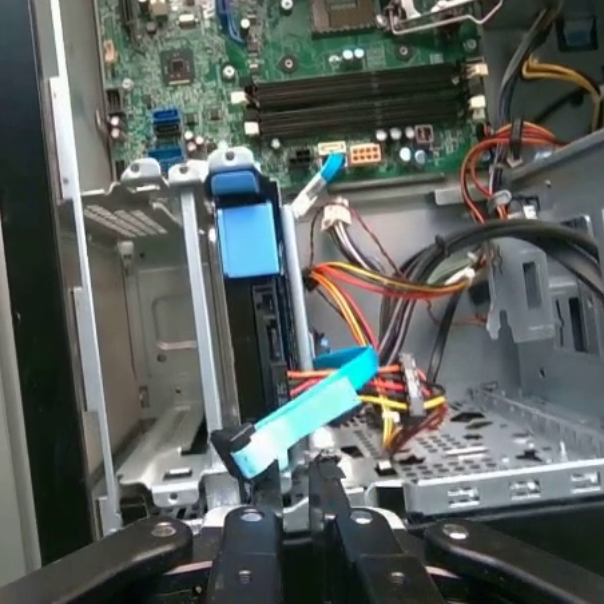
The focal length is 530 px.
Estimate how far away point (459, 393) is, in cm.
35.2
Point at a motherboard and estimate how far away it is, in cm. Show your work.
Location: (274, 59)
Edge pixels: (104, 75), (467, 75)
Size in the image = 467 - 104 = 363 px
True size: about 23.3 cm
Distance from the camera = focal length * true size / size in the image = 530 * 23.3 / 363 = 34.0 cm
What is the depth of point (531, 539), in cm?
18.3
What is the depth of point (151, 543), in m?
0.101
